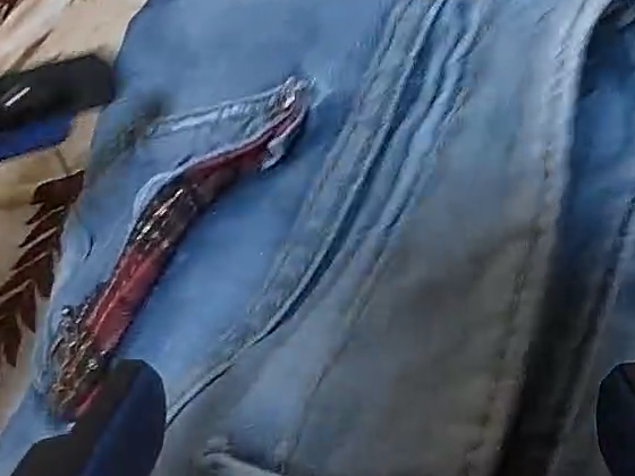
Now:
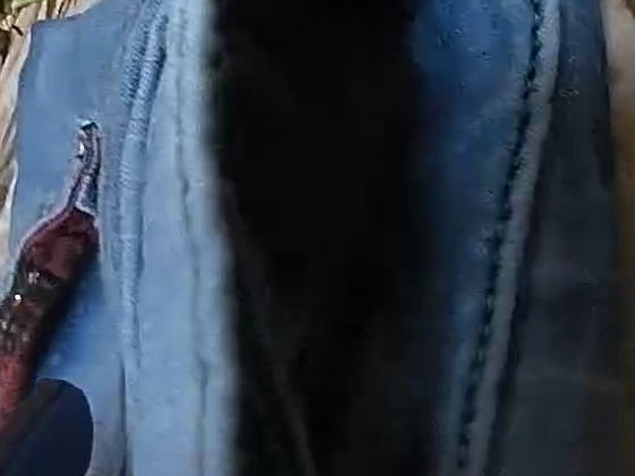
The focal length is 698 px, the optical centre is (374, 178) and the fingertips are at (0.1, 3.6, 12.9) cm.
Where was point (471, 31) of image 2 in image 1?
[609, 124]
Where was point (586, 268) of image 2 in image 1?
out of view
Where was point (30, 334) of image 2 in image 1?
[170, 241]
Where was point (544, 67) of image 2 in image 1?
out of view
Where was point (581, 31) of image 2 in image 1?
out of view
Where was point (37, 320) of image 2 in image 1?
[179, 230]
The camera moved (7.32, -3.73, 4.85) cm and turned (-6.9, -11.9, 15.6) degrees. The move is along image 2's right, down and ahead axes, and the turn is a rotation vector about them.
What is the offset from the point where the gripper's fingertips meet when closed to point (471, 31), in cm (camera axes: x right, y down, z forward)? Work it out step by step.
In image 1: (609, 124)
Lens distortion: small
Without the rotation = (609, 124) rotated by (6.9, 11.9, -15.6) degrees = (752, -61)
Disparity in x = 752 - 471 = 281 px
Pixels from centre = 752 - 374 = 378 px
Depth = (focal length × move right - pixels from centre × move ahead) / disparity = (698 × 7.32 - 378 × 4.85) / 281 = (5109.36 - 1833.3) / 281 = 3276.06 / 281 = 11.7 cm
Right of the camera = (x - centre x) × depth / focal length = (471 - 374) × 11.7 / 698 = 1.6 cm
Down from the camera = (y - centre y) × depth / focal length = (31 - 178) × 11.7 / 698 = -2.5 cm
Offset = (right, down, depth) - fingertips = (1.6, -2.5, 11.7) - (0.1, 3.6, 12.9) = (1.5, -6.1, -1.2) cm
Between the fingers? no
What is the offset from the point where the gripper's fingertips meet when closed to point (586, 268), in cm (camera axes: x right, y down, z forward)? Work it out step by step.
In image 1: out of view, so can't triangulate
Depth ≈ 11.0 cm
Right of the camera ≈ 3.5 cm
Down from the camera ≈ 1.5 cm
Offset = (right, down, depth) - fingertips = (3.5, 1.5, 11.0) - (0.1, 3.6, 12.9) = (3.4, -2.1, -1.9) cm
Between the fingers? no
